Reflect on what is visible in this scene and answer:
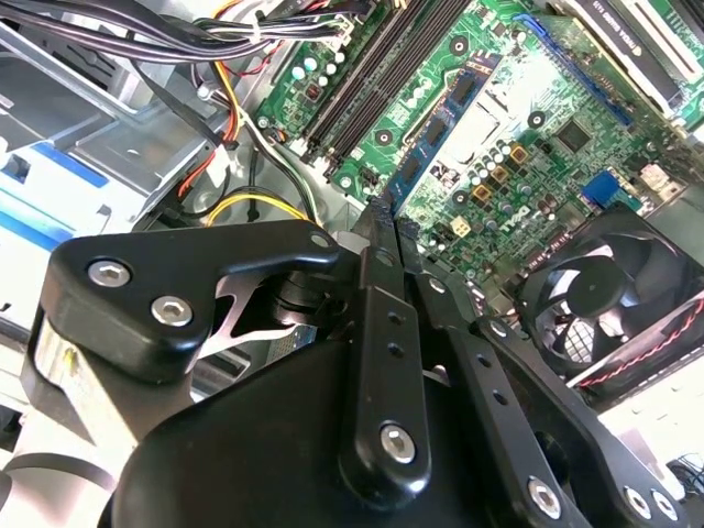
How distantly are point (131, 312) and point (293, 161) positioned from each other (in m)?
0.27

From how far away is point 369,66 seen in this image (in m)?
0.28

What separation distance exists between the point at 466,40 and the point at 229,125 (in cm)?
15.9

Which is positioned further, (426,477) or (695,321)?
(695,321)

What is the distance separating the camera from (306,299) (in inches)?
4.49

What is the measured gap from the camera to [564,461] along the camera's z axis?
0.290ft

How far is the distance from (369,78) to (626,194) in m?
0.20

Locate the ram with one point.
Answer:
(446, 116)

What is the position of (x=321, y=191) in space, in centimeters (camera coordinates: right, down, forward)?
(-2.2, -5.4, 34.0)

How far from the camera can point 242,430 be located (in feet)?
0.21

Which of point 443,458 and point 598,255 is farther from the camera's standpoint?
point 598,255

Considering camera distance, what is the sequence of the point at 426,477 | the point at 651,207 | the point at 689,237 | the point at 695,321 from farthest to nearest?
the point at 651,207
the point at 689,237
the point at 695,321
the point at 426,477

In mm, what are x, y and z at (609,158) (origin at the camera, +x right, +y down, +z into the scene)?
(187, -74, 312)

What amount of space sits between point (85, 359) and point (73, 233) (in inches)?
4.99

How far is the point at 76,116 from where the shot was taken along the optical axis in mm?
185

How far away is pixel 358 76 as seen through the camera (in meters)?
0.28

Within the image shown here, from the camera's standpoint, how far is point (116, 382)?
7.0 cm

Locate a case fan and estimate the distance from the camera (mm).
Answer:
[598,298], 250 mm

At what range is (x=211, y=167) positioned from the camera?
0.757 ft
